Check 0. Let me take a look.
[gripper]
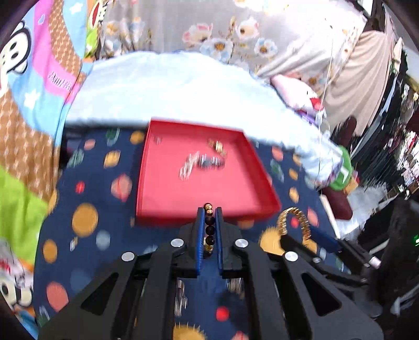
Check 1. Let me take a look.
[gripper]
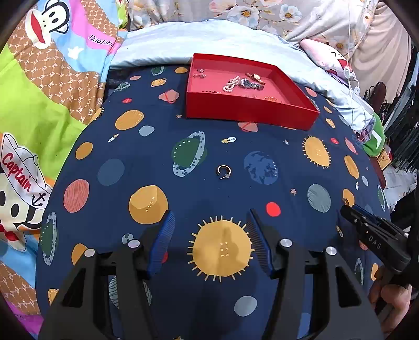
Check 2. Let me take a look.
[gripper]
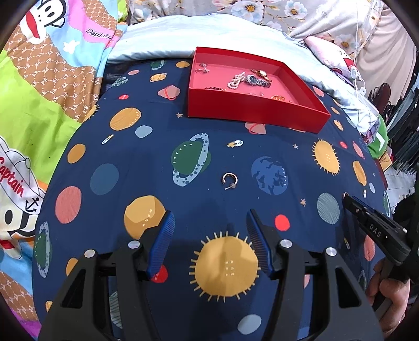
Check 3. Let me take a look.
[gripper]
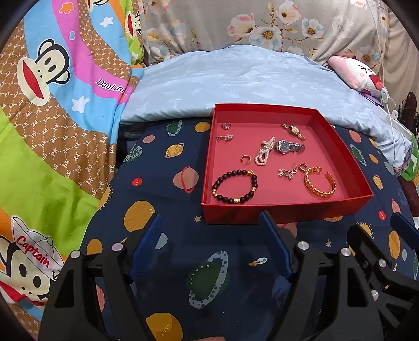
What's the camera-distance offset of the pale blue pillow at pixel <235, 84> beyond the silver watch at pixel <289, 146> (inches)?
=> 6.3
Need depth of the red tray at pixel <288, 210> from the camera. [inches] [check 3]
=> 6.2
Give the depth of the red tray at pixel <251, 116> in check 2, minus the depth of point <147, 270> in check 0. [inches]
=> 6.5
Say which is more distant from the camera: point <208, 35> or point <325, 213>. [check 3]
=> point <208, 35>
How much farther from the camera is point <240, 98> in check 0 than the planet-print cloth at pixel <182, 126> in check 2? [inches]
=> 17.2
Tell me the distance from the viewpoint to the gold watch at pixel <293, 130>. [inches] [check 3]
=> 11.8
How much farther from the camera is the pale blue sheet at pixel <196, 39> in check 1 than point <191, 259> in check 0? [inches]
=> 16.5
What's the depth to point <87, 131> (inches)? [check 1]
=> 8.6
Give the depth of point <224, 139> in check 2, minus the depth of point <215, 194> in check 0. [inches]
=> -4.0
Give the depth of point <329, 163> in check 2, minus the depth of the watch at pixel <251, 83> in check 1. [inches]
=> -4.6
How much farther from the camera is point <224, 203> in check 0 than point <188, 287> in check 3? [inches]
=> 6.2
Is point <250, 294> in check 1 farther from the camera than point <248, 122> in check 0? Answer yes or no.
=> no
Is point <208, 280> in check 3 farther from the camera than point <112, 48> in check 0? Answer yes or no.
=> no
